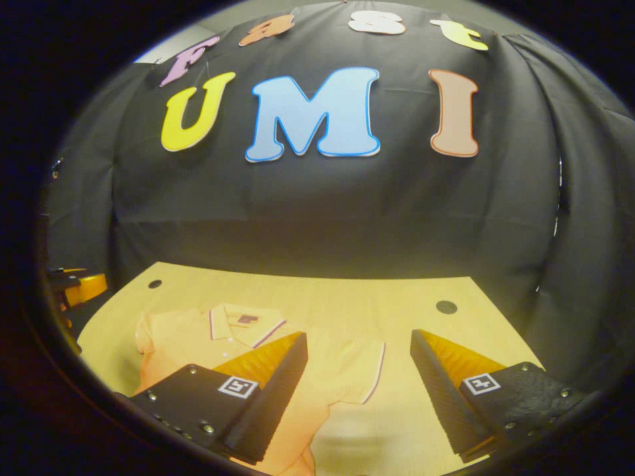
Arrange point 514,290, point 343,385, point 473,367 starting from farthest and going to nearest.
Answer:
point 514,290
point 343,385
point 473,367

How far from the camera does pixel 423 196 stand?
475 mm

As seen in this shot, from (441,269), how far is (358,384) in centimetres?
44.8

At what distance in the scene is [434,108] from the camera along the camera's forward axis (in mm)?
384

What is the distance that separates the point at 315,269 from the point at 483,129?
662 mm

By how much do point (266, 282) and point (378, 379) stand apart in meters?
0.409

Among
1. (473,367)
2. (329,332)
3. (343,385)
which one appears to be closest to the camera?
(473,367)

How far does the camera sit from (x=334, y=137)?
0.470m

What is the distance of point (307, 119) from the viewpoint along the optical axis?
1.528ft

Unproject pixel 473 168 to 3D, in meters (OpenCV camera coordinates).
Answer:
(0.397, -0.214, 0.415)

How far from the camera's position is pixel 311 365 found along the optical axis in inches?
11.45

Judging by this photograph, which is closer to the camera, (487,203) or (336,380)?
(336,380)

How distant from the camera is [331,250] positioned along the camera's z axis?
57.2 cm

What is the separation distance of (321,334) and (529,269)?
660mm

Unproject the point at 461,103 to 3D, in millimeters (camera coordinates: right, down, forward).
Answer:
(354, -422, 354)

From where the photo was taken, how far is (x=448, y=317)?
0.352 metres

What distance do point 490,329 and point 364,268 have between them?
0.377 m

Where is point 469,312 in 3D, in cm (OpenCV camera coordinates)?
(32.6, 18.9, 35.1)

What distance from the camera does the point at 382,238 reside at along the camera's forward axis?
1.755 feet

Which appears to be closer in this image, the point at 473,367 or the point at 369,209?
the point at 473,367

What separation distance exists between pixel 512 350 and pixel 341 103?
2.403 feet

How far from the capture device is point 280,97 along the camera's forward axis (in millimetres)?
456

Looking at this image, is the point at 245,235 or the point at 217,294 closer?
the point at 217,294
